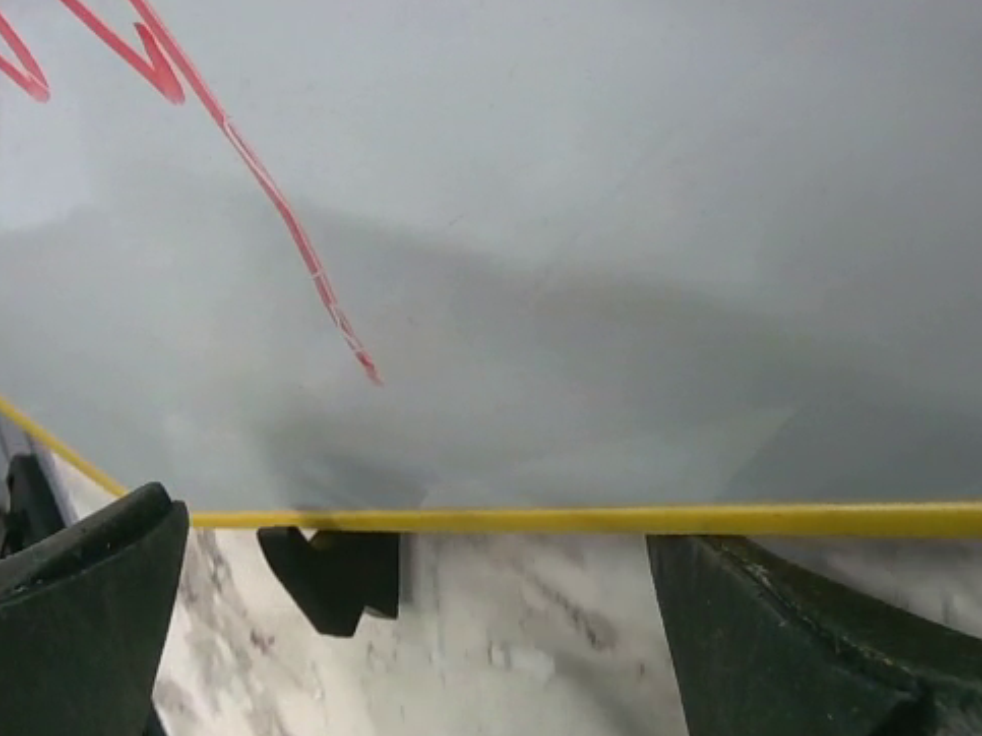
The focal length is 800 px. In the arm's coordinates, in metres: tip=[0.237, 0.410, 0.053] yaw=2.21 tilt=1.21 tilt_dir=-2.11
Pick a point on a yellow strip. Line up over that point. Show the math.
Yellow strip: at (905, 523)
Going straight down, the gripper lands at: (542, 526)
Error right in the picture ≈ 0.081 m
Error up in the picture ≈ -0.004 m
Picture right, in the arm's axes = (cos(yaw), sin(yaw)) = (cos(2.21), sin(2.21)) = (-0.597, 0.803)
Picture up, in the arm's axes = (-sin(yaw), cos(yaw)) = (-0.803, -0.597)
Move = error right × picture right + error up × picture up = 0.081 × (-0.597, 0.803) + (-0.004) × (-0.803, -0.597) = (-0.045, 0.067) m
New position = tip + move = (0.237, 0.410) + (-0.045, 0.067) = (0.192, 0.477) m
Length of the move = √((-0.045)² + 0.067²) = 0.081 m
Lined up already (within 0.02 m)? 0.081 ≥ 0.02, so no
